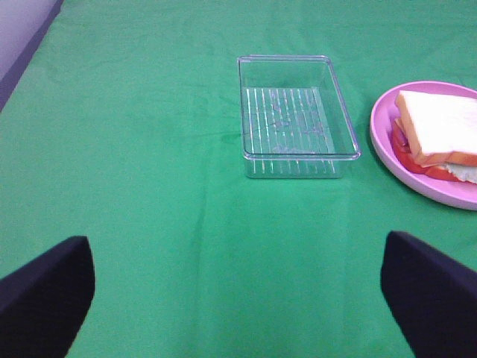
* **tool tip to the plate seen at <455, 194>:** 16.0 inches
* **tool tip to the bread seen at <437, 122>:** 16.6 inches
